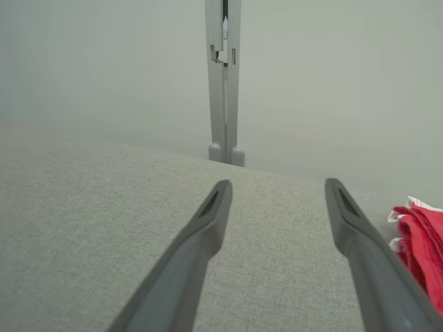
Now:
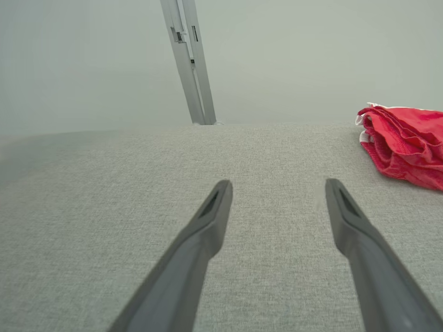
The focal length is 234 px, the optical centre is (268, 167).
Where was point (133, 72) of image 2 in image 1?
[164, 82]
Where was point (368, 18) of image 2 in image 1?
[424, 79]
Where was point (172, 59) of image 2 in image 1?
[205, 77]
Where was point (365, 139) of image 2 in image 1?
[397, 248]
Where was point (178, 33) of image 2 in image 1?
[217, 52]
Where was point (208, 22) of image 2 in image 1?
[250, 49]
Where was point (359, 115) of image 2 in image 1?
[395, 213]
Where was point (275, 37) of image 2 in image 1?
[317, 77]
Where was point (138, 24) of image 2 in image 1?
[178, 36]
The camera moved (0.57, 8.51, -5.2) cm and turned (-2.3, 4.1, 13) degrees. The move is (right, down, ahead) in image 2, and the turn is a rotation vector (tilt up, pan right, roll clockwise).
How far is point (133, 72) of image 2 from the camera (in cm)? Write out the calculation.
In image 1: (164, 82)
Lens distortion: small
Corrected for the turn = (164, 82) rotated by (2.3, -4.1, -13) degrees = (123, 97)
Disparity in y = 97 − 72 = 25 px
Pixels from centre = 97 − 167 = -70 px
Depth = (focal length × move down − pixels from centre × move ahead) ÷ disparity = (234 × 8.51 − (-70) × (-5.2)) ÷ 25 = (1991.34 − 364) ÷ 25 = 1627.34 ÷ 25 = 65.1 cm
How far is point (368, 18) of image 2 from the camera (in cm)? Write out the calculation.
In image 1: (424, 79)
Lens distortion: small
Corrected for the turn = (424, 79) rotated by (2.3, -4.1, -13) degrees = (380, 42)
Disparity in y = 42 − 18 = 24 px
Pixels from centre = 42 − 167 = -125 px
Depth = (focal length × move down − pixels from centre × move ahead) ÷ disparity = (234 × 8.51 − (-125) × (-5.2)) ÷ 24 = (1991.34 − 650) ÷ 24 = 1341.34 ÷ 24 = 55.9 cm
